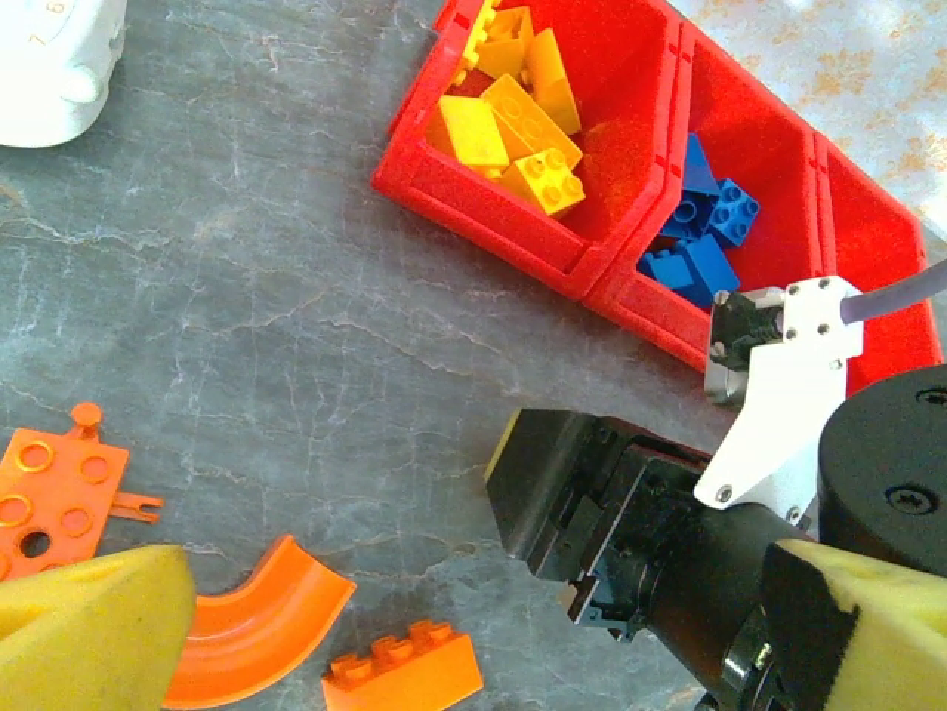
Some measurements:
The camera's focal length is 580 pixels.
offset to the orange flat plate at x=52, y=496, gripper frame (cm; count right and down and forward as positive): -13, +4, +7
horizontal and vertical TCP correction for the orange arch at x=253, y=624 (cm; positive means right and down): -7, +9
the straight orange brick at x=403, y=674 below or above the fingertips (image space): below
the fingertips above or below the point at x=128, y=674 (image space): above
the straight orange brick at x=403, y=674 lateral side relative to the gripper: left
